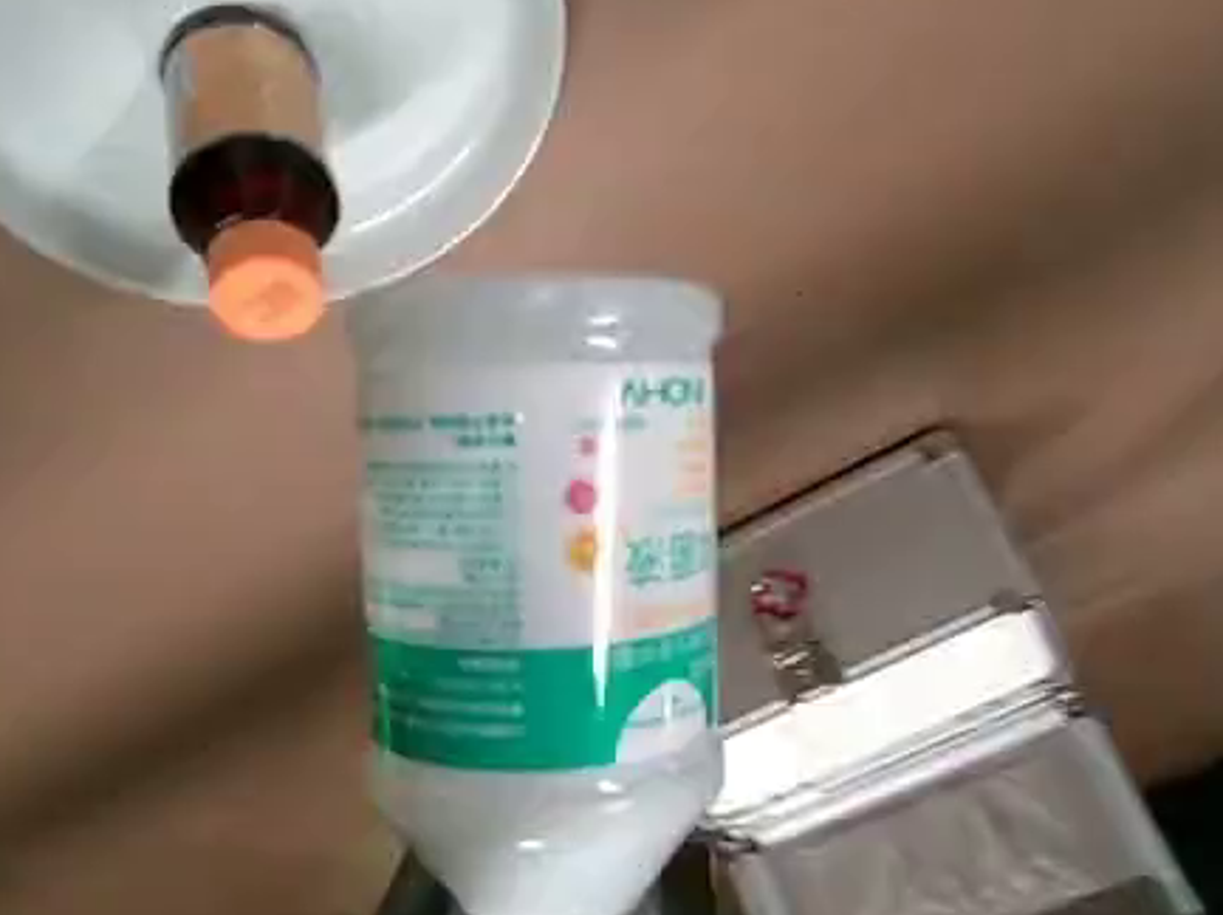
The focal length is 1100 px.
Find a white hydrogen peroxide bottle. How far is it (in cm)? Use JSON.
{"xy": [538, 413], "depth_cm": 11.7}
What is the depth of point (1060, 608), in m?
0.92
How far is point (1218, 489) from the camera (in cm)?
79.9
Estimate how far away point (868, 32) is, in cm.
38.3
